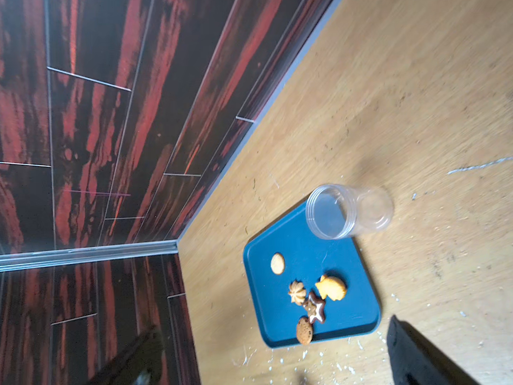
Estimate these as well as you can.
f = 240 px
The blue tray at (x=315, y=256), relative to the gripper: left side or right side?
right

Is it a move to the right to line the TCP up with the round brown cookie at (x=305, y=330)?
yes

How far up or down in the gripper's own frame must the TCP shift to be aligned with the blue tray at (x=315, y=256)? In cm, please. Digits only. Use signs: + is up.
-19.6

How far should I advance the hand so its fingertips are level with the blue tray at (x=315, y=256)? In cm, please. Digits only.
29.0

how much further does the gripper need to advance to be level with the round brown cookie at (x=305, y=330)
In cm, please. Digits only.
23.1

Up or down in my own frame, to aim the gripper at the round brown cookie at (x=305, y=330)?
down

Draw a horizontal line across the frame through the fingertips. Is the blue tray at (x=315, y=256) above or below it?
above

